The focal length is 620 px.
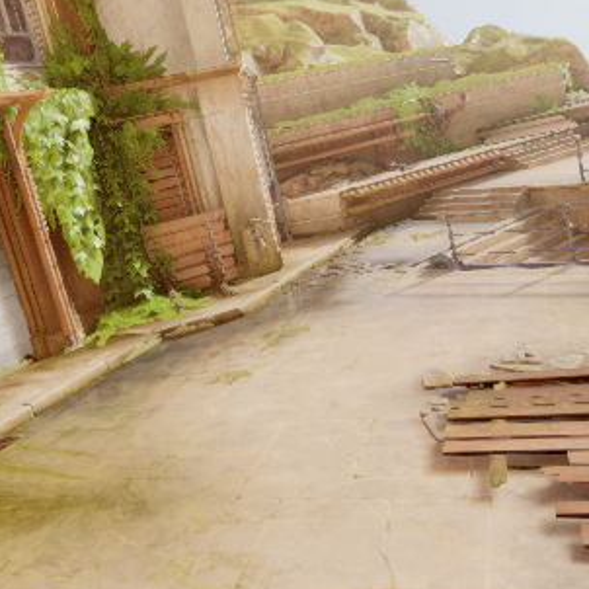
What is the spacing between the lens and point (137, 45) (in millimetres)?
12495

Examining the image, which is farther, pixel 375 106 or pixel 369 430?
pixel 375 106

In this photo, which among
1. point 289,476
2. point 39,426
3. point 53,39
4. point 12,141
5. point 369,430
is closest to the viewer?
point 289,476

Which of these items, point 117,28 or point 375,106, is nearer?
point 117,28

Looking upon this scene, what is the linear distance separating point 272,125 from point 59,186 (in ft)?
30.9

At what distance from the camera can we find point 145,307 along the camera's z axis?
12.3m

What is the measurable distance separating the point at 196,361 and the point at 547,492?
589 cm

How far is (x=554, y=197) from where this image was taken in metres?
14.8

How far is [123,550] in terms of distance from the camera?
538 cm

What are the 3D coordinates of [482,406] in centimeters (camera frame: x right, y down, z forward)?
(183, 107, 620)

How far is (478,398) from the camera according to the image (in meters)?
6.37

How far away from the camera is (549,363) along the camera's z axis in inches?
275

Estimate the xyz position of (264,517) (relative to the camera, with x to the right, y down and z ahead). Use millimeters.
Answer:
(-265, 1883, 5410)

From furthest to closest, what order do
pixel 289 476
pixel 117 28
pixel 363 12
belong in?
pixel 363 12
pixel 117 28
pixel 289 476

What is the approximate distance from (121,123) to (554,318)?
8.87 meters

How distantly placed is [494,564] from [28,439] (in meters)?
6.13

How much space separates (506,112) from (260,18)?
1225cm

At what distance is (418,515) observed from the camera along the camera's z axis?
5007mm

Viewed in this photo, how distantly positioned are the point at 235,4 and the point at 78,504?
28.2m

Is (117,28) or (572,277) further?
(117,28)

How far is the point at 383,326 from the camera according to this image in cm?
939

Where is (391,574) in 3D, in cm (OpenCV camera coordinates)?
(66, 193, 446)

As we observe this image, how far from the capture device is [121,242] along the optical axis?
41.0ft
